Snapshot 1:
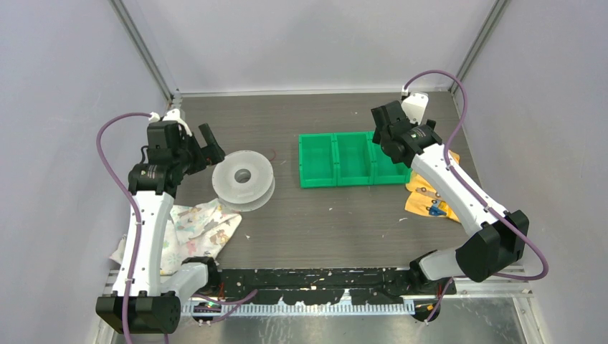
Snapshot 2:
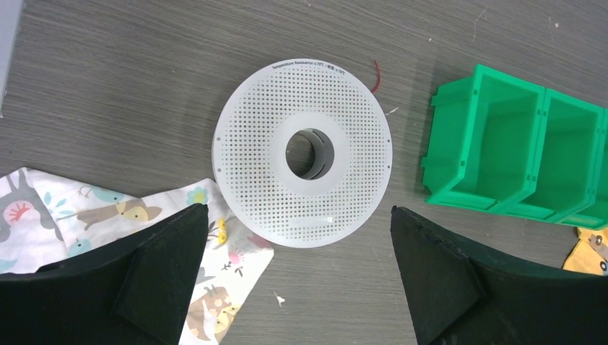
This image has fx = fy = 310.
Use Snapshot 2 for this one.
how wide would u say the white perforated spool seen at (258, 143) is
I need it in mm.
196 mm
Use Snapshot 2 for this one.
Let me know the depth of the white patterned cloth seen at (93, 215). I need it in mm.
320 mm
